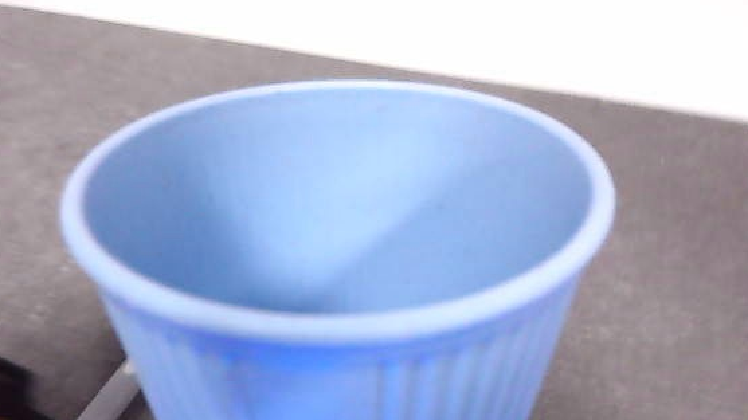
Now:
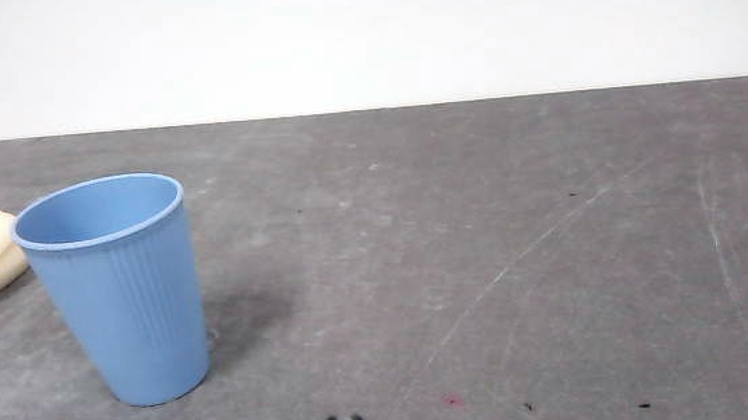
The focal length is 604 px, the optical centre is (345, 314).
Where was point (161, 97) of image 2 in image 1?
[360, 42]
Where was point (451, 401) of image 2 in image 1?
out of view
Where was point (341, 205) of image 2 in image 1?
hidden
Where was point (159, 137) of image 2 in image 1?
hidden
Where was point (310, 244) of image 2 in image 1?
hidden
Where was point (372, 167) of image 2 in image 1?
hidden
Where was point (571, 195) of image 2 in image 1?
out of view
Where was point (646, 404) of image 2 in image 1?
out of view
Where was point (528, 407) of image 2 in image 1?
out of view
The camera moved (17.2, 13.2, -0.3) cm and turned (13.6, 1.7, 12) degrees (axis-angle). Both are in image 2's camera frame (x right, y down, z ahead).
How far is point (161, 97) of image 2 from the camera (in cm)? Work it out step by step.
In image 1: (360, 42)
Lens distortion: small
Without the rotation = (360, 42) rotated by (-13.6, -1.7, -12) degrees = (303, 204)
Parallax in x = 303 - 161 = 142 px
Pixels from centre = 303 - 345 = -42 px
Depth = (focal length * move right - pixels from centre * move ahead) / parallax = (604 * 17.2 - (-42) * (-0.3)) / 142 = (10388.8 - 12.6) / 142 = 10376.2 / 142 = 73.1 cm
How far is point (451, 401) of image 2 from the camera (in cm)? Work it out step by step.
In image 1: out of view, so can't triangulate
Depth by eye ≈ 30.0 cm
